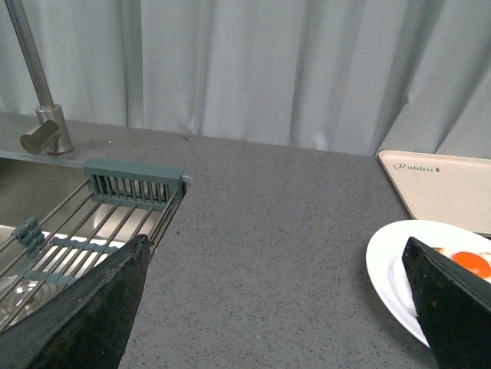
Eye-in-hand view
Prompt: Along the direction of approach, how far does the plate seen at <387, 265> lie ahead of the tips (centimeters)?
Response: About 21.5 centimeters.

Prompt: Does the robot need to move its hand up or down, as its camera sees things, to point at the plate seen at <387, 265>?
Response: Down.

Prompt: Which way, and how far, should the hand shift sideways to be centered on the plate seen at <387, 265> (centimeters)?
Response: 17.6 centimeters right.

